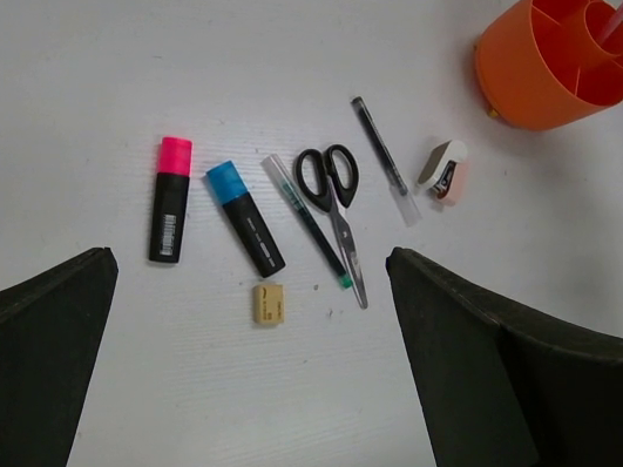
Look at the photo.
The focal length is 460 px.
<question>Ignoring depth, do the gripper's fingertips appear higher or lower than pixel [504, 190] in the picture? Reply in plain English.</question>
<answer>In the picture, the gripper's fingertips appear lower than pixel [504, 190].</answer>
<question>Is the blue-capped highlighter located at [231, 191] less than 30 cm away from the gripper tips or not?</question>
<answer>Yes</answer>
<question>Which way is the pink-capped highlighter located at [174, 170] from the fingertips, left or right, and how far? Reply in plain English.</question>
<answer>The sideways correction needed to align the end effector with the pink-capped highlighter located at [174, 170] is 7.2 cm to the left.</answer>
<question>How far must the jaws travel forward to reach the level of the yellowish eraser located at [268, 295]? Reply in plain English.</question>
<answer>Measured along the approach axis, the fingertips are short of the yellowish eraser located at [268, 295] by 10.4 cm.</answer>
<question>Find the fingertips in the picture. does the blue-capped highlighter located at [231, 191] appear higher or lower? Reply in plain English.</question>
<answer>The blue-capped highlighter located at [231, 191] is higher in the picture.</answer>
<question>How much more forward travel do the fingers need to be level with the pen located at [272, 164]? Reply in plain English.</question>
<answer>Only counting the approach direction, the pen located at [272, 164] is forward of the fingertip plane by 21.6 cm.</answer>
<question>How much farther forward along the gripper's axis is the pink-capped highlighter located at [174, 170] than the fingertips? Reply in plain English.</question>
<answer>Along the tool axis, the pink-capped highlighter located at [174, 170] sits beyond the tool tip by 17.9 cm.</answer>
